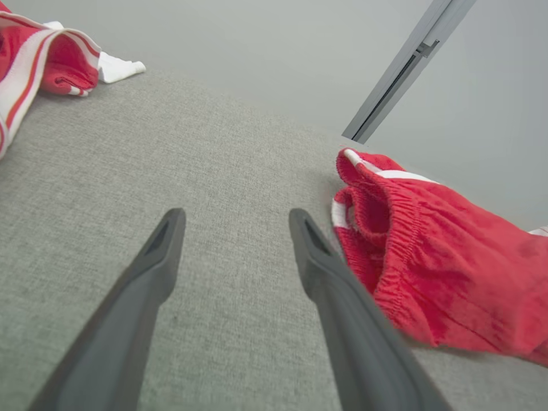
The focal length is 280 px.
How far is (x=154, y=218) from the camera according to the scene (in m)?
0.158

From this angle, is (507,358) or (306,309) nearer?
(306,309)

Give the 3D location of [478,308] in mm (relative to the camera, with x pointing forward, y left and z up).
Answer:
(161, -111, -56)

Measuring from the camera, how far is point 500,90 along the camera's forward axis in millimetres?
616

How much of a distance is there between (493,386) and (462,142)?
0.661 meters

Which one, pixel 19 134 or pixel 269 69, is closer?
pixel 19 134

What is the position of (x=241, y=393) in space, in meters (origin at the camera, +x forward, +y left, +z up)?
(0.122, 0.014, -0.082)

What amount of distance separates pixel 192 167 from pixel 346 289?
0.515ft

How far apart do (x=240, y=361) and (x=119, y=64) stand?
0.956 ft

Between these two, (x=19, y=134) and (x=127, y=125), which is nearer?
(x=19, y=134)

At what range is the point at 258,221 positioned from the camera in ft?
0.625

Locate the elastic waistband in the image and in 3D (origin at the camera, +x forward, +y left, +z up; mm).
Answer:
[395,228], at (173, -71, -13)

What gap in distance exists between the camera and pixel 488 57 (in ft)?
1.888

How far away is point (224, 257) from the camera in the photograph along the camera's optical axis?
16.1 centimetres

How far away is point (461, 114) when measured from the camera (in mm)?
655

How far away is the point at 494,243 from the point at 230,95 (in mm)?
281

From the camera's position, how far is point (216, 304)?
0.141m

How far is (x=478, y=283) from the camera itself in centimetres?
15.7
